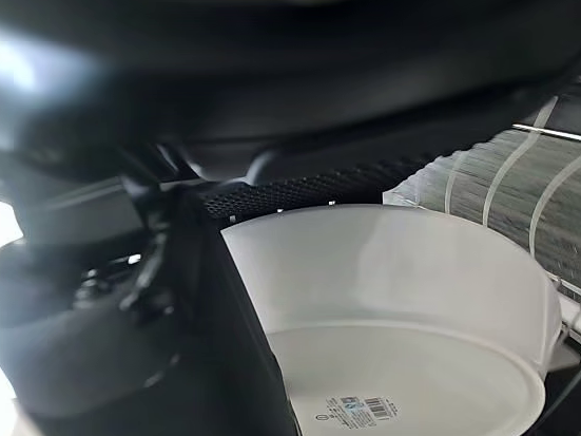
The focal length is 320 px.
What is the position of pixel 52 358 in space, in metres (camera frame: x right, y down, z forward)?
(-0.038, 0.022, 0.049)

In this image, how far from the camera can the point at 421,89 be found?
0.200 feet

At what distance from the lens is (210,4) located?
0.044 m

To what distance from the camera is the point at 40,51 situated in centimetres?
4.3

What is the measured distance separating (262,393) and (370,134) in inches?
2.29

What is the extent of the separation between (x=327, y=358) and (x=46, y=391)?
11.2 cm

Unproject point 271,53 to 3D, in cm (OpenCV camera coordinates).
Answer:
(-0.3, -2.5, 5.0)

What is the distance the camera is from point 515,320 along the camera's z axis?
0.441 feet

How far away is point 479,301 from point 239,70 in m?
0.128

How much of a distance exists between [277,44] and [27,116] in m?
0.039

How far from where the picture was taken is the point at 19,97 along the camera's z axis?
1.83 inches

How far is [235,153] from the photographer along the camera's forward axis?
64 mm

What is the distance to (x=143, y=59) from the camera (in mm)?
46

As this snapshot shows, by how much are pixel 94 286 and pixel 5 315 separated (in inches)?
0.61

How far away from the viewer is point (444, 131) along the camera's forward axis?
0.227 feet

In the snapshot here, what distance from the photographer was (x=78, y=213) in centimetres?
5.2

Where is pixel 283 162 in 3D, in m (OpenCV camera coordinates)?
(-0.002, -0.012, 0.069)
